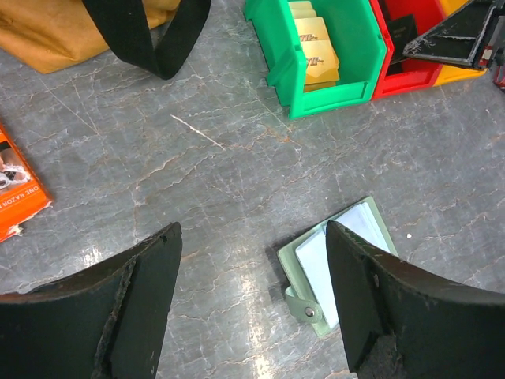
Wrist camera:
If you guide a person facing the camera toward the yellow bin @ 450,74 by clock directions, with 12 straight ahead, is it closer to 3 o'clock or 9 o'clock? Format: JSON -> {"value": "9 o'clock"}
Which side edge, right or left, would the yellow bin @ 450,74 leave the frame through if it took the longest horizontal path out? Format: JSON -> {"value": "left"}
